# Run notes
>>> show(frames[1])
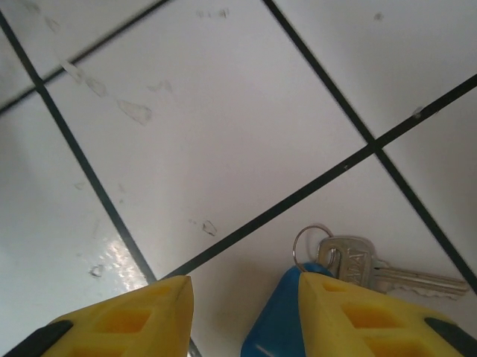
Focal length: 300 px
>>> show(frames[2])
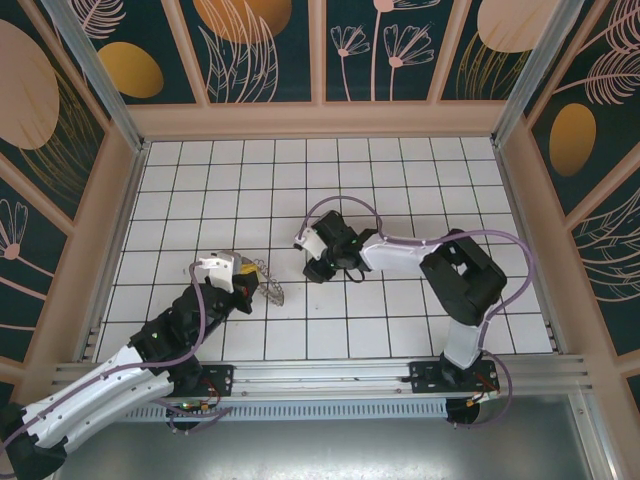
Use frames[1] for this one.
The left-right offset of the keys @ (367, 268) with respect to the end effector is 0.045 m right.
